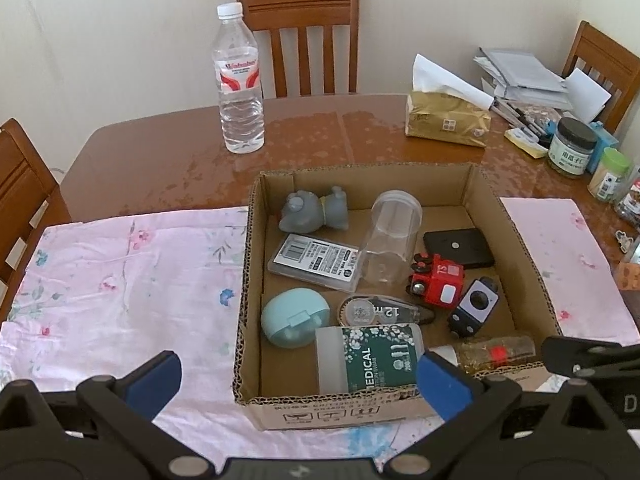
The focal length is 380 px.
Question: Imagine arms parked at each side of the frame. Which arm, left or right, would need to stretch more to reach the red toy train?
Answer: Left.

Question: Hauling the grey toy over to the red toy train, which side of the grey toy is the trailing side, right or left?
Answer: Left.

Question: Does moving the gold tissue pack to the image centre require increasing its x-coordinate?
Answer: No.

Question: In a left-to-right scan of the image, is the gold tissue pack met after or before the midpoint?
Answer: After.

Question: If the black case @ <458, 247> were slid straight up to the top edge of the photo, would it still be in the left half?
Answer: No.

